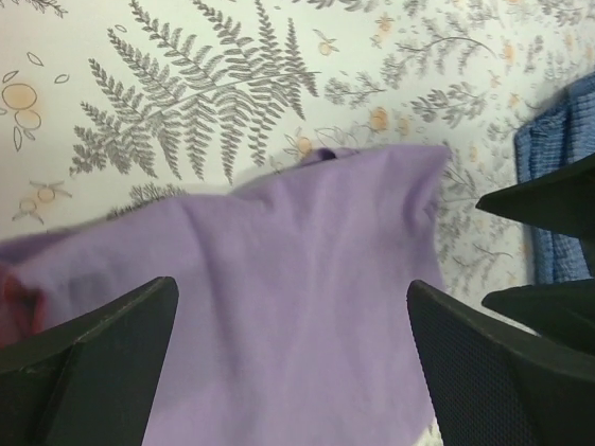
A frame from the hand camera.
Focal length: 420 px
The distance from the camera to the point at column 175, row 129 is 22 centimetres.
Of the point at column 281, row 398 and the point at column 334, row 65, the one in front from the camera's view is the point at column 281, row 398.
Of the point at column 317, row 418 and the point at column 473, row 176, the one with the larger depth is the point at column 473, row 176.
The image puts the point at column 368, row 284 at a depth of 29 centimetres.
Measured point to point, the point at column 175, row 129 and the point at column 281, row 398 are 16 centimetres apart.
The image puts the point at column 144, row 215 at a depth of 20 centimetres.
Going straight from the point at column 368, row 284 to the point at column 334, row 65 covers 15 centimetres.
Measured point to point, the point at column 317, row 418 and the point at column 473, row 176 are 26 centimetres apart.
